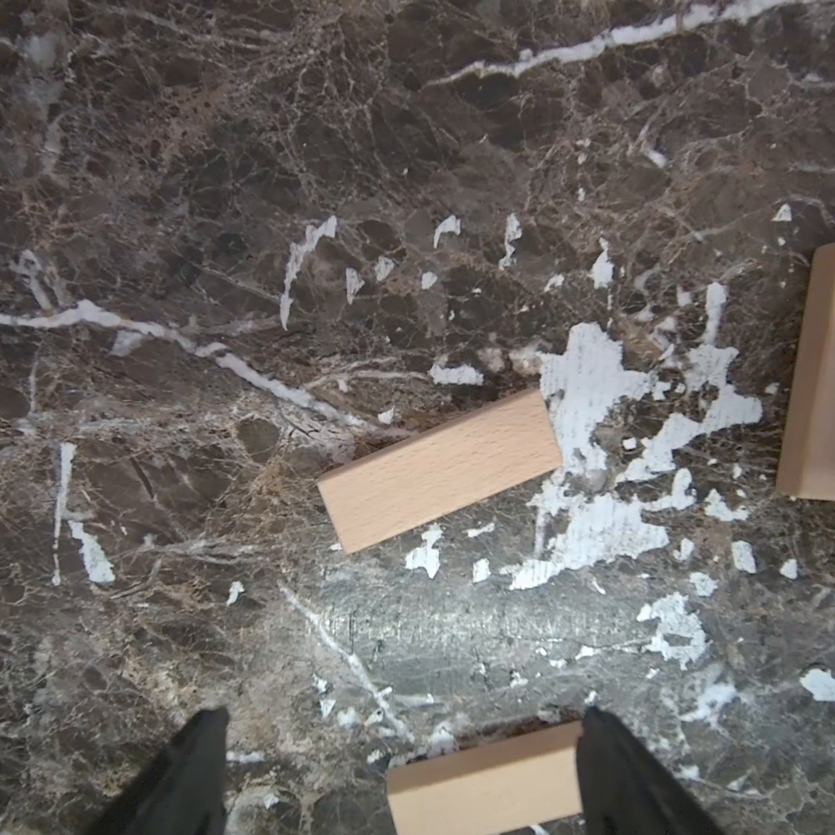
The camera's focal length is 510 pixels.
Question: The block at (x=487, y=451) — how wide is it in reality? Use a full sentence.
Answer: The block at (x=487, y=451) measures 0.030 m across.

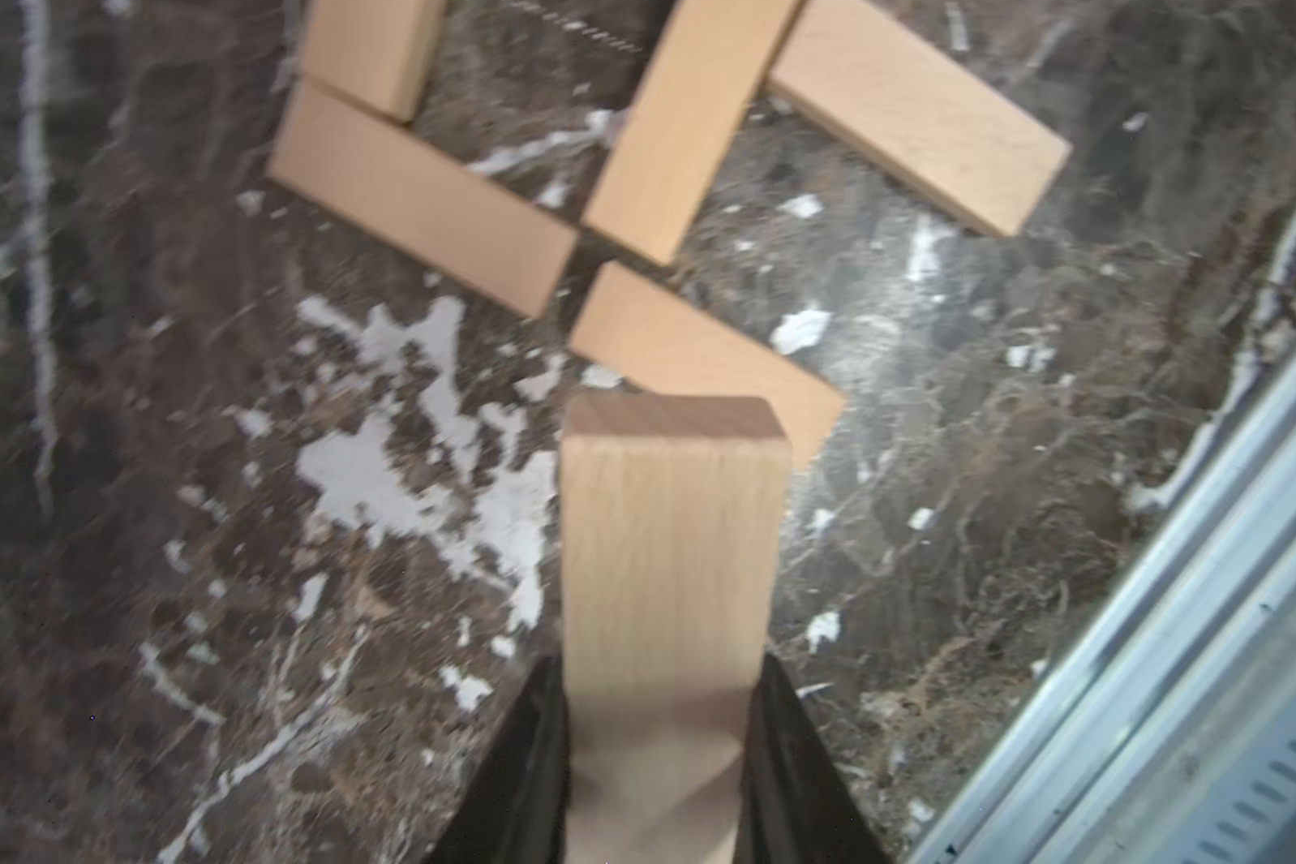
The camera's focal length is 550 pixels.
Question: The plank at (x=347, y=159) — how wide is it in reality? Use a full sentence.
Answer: The plank at (x=347, y=159) measures 0.030 m across.

